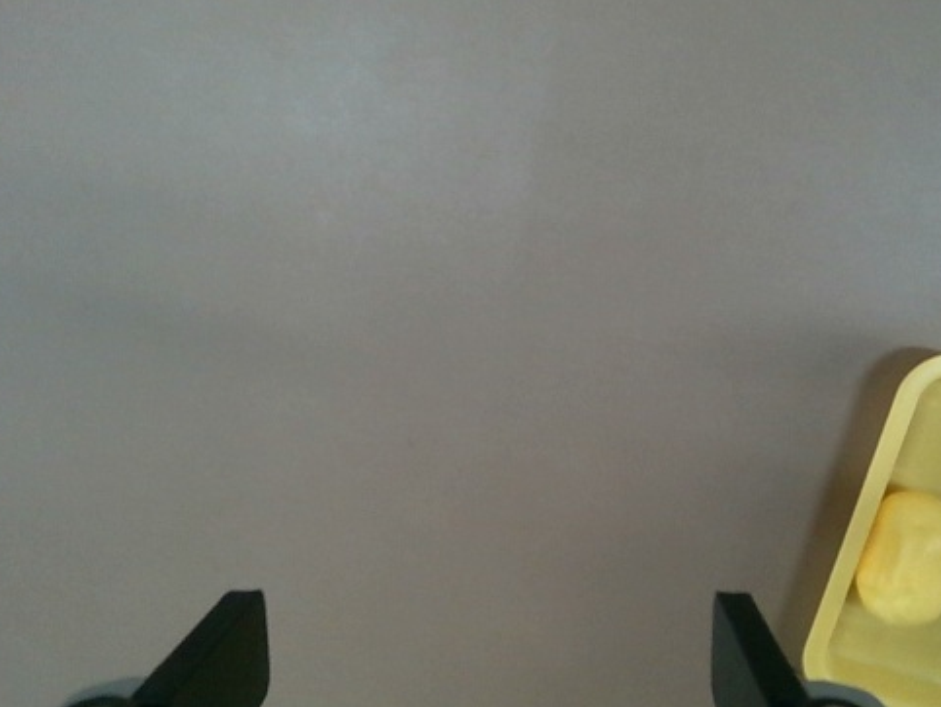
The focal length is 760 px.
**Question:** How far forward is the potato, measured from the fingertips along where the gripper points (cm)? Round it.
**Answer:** approximately 32 cm

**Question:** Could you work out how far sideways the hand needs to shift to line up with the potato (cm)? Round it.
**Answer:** 25 cm to the right

